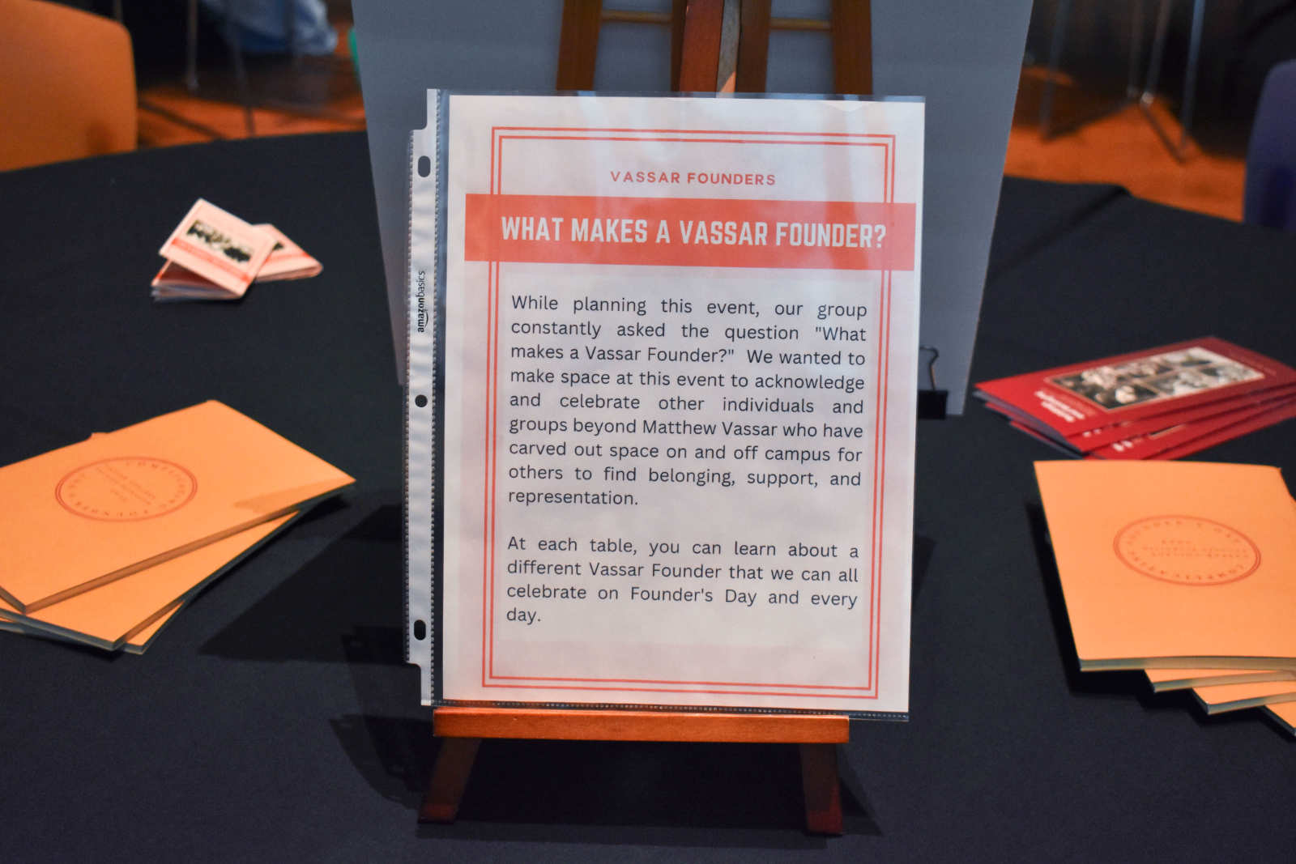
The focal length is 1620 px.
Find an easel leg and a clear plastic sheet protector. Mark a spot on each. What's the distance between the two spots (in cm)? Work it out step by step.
Easel leg: pixel (820, 788), depth: about 74.8 cm
Clear plastic sheet protector: pixel (665, 402), depth: about 73.5 cm
Offset across the image: about 19.2 cm
Depth offset = 74.8 - 73.5 = 1.3 cm
Total distance = sqrt(offset across the image^2 + depth offset^2) = sqrt(19.2^2 + 1.3^2) = 19.2 cm
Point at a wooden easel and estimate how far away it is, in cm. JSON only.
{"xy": [637, 728], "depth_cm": 73.2}
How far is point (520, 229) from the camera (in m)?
0.736
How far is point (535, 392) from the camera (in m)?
0.736
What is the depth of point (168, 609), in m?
0.876
